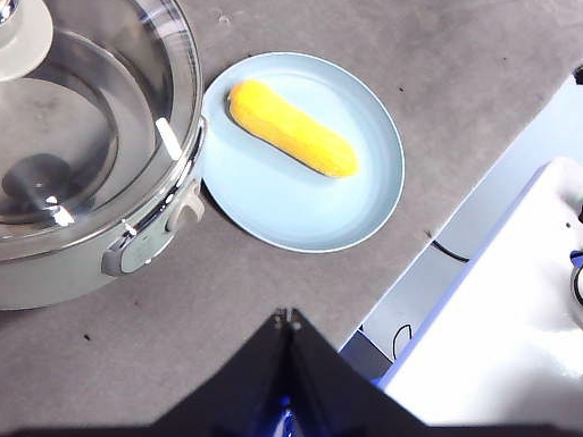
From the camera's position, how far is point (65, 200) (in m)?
0.370

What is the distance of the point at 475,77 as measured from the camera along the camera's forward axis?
58.8cm

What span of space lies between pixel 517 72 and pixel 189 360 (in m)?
0.490

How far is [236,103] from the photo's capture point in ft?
1.495

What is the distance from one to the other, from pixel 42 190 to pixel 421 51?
1.373 ft

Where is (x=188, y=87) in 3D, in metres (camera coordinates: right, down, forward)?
(-0.068, -0.086, 0.341)

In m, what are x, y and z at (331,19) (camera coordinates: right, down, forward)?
(0.043, -0.214, 0.557)

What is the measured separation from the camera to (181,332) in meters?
0.409

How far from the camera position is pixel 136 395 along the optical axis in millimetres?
386

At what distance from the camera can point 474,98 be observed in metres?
0.578

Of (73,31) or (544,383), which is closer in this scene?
(73,31)

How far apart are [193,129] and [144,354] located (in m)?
0.182

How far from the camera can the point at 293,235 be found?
0.454 meters

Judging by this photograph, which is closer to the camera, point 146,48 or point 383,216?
point 146,48

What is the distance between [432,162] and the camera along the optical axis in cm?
53.2

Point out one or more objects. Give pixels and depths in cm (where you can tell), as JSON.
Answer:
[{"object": "glass lid", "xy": [132, 75]}, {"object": "light blue plate", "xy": [358, 204], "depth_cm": 48.2}, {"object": "yellow-orange corn", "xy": [290, 129], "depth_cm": 45.7}, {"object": "sage-green steamer", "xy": [41, 283], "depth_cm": 30.7}]

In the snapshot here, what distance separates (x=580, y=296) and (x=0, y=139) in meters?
0.536
